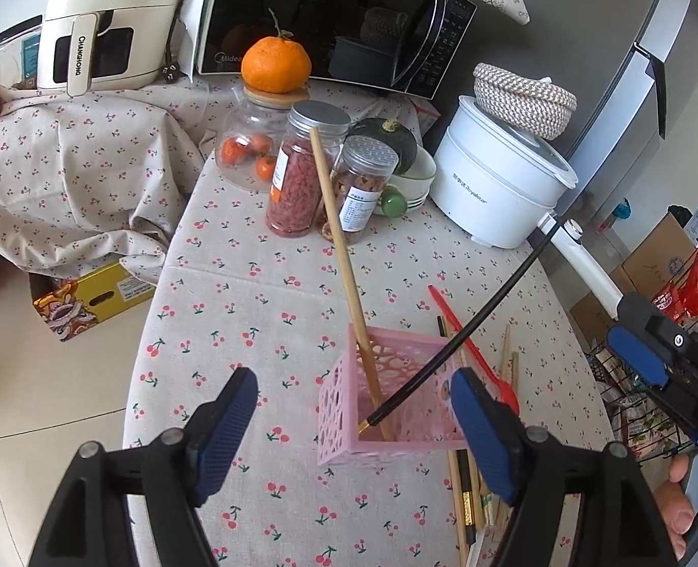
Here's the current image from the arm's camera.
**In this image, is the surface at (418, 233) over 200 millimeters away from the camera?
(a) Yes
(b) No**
a

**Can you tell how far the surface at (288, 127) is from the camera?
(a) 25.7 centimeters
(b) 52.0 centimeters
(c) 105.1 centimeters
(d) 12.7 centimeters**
a

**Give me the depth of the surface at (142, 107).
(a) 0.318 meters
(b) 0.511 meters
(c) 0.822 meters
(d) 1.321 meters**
a

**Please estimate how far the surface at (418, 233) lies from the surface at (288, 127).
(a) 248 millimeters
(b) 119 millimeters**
a

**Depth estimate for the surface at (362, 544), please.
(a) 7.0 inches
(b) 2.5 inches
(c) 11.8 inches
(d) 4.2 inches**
a

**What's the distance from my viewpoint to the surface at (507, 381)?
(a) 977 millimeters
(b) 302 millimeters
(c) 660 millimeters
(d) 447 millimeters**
b

